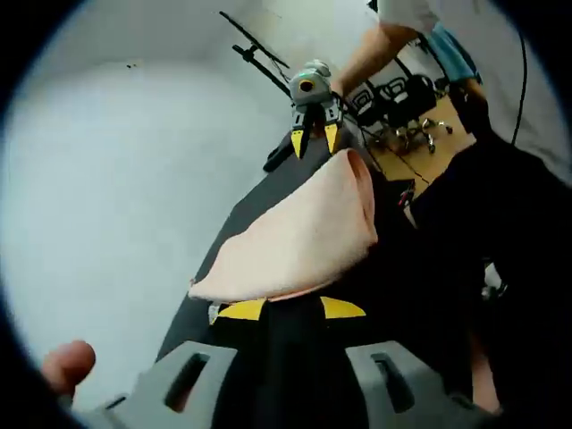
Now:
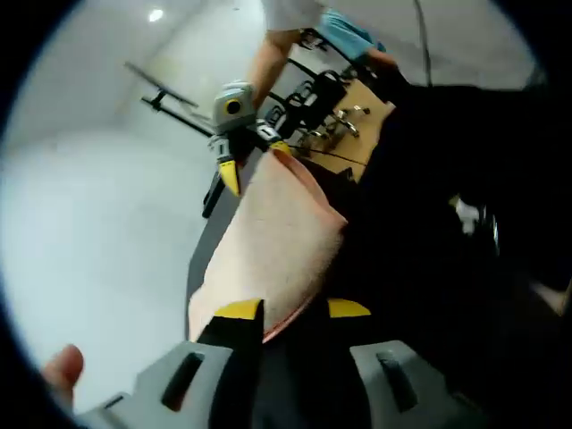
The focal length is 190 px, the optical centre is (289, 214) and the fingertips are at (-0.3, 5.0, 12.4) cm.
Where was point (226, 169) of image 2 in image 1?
[296, 137]
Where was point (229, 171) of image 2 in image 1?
[297, 138]
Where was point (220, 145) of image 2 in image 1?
[297, 115]
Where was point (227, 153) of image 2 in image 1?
[300, 123]
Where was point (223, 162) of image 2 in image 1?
[295, 130]
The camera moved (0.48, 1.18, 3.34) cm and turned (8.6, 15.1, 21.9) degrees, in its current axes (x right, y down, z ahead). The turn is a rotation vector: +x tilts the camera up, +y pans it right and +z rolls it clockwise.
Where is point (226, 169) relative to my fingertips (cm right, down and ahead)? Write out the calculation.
In image 1: (296, 137)
Lens distortion: small
Without the rotation = (296, 137) rotated by (-8.6, -15.1, -21.9) degrees = (223, 178)
Shift in y = 178 - 169 = 9 px, too small to triangulate
Depth ≈ 25.1 cm
Right of the camera ≈ -8.9 cm
Down from the camera ≈ -6.4 cm
Offset = (right, down, depth) - fingertips = (-8.9, -6.4, 25.1) - (-0.3, 5.0, 12.4) = (-8.6, -11.4, 12.7) cm
Is that point where the fingertips would close? no
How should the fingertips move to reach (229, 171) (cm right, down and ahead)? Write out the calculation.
In image 1: (297, 138)
Lens distortion: too large to triangulate
Depth ≈ 24.9 cm
Right of the camera ≈ -8.4 cm
Down from the camera ≈ -6.1 cm
Offset = (right, down, depth) - fingertips = (-8.4, -6.1, 24.9) - (-0.3, 5.0, 12.4) = (-8.1, -11.1, 12.5) cm
Is that point where the fingertips would close? no
